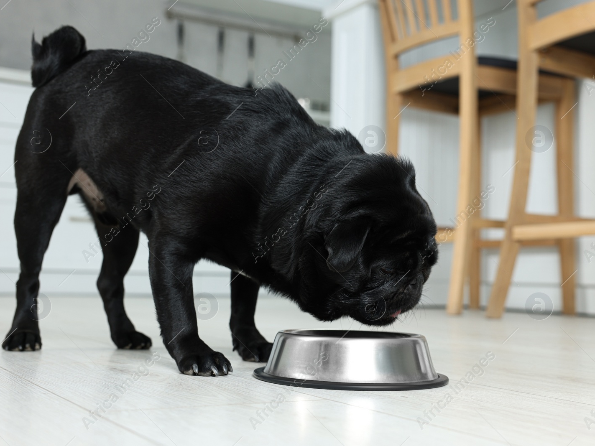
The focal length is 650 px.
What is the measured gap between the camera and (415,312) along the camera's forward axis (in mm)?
2777

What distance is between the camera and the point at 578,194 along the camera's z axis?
3.07m

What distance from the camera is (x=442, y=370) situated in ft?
4.16

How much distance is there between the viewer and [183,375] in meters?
1.14

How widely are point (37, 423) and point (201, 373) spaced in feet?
1.37

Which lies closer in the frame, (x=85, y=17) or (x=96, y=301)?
(x=96, y=301)

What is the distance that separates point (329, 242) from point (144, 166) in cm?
50

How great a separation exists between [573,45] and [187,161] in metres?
1.88

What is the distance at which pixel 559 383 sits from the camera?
115cm

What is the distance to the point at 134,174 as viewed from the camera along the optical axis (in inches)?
53.8

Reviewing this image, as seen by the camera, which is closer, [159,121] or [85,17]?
[159,121]

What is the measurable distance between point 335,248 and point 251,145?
0.31 m

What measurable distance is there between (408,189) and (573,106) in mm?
2198

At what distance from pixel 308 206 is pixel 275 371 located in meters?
0.29

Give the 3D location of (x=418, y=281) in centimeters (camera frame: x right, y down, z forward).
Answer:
(22, 10, 116)

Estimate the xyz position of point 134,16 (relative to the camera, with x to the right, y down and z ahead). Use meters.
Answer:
(-1.21, -1.52, 4.77)

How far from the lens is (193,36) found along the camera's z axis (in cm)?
494

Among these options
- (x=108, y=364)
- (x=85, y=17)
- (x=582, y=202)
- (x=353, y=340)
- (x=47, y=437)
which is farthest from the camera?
(x=85, y=17)

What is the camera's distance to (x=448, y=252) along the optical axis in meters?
3.54

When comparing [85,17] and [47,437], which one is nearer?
[47,437]

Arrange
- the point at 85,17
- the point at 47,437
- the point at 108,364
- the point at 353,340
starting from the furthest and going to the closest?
the point at 85,17
the point at 108,364
the point at 353,340
the point at 47,437

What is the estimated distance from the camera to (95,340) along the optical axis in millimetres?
1704

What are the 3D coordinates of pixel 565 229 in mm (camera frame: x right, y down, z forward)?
(967, 23, 2353)
